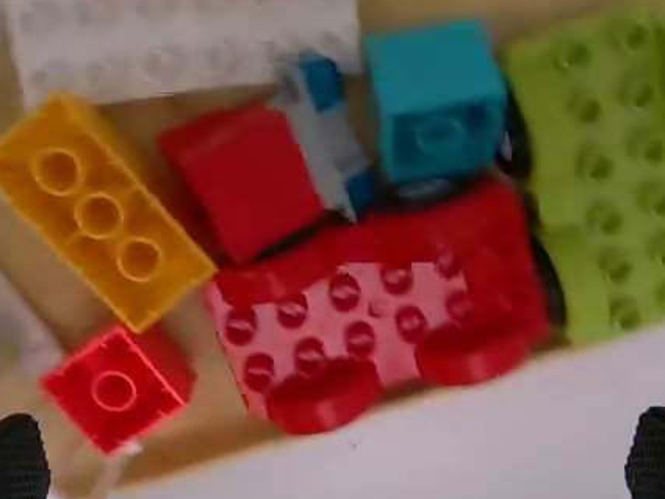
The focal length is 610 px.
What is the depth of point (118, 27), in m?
0.17
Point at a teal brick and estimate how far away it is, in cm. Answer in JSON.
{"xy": [434, 102], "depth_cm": 15.8}
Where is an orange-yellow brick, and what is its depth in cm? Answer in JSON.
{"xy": [97, 210], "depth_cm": 17.2}
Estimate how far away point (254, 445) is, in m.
0.21
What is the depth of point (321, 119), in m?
0.16
